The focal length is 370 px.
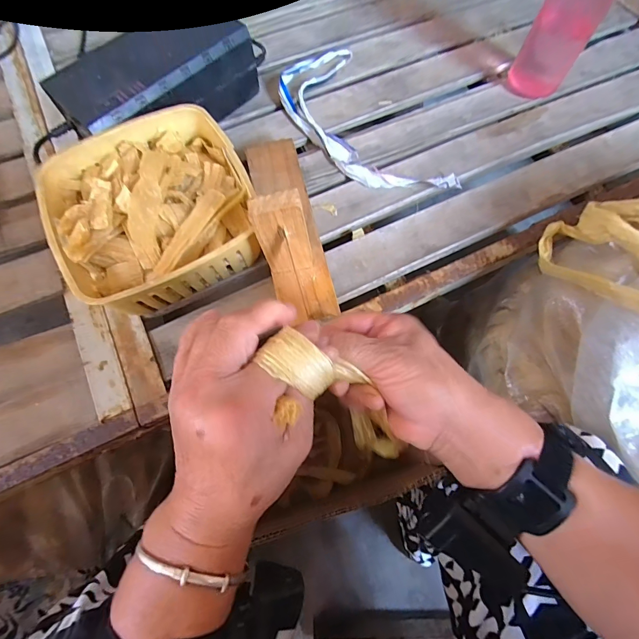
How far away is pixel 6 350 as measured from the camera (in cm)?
37.3

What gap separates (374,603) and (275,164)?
0.68 m

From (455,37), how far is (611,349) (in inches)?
19.52

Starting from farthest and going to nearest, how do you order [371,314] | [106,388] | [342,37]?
[342,37], [106,388], [371,314]

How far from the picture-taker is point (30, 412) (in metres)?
0.35

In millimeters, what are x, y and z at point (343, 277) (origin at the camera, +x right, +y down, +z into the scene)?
(26, -46, 405)

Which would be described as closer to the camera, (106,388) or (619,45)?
(106,388)

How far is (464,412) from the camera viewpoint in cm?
22.5

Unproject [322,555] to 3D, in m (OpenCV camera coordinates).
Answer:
(0.005, 0.389, 0.604)

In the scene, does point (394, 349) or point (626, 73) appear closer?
point (394, 349)

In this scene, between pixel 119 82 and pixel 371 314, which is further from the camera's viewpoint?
pixel 119 82

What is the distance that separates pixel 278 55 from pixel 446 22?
0.26 meters

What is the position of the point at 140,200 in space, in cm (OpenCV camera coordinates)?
(-16.6, -11.0, 33.8)

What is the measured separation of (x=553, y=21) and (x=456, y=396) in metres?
0.48

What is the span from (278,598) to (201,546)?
0.07 metres

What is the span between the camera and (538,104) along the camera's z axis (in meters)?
0.49

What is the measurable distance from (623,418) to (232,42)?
543 mm

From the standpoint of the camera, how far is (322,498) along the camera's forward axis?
60.2cm

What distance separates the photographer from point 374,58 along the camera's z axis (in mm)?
522

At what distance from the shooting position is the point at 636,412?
11.98 inches

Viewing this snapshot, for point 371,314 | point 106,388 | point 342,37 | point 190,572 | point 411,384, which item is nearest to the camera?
point 190,572

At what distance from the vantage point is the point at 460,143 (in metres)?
0.46

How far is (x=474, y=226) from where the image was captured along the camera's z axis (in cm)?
42.6
